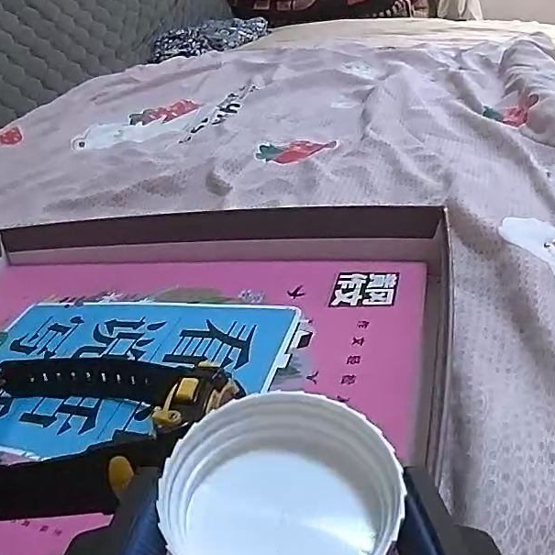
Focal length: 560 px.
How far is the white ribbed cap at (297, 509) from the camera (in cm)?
11.2
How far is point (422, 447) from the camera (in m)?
0.181
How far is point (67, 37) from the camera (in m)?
1.037
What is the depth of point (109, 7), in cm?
115.6
